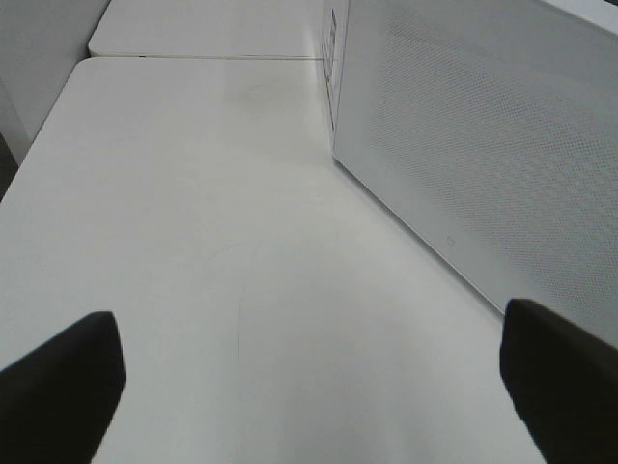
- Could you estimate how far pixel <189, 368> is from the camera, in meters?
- The camera is 0.367 meters from pixel <189, 368>.
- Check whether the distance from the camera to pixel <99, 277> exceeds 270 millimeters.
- yep
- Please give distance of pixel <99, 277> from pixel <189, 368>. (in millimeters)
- It's about 124 millimeters.
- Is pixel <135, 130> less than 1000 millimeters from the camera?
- yep
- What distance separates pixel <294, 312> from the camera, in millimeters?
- Somewhere near 403 millimeters.
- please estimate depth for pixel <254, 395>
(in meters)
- Its depth is about 0.354 meters.
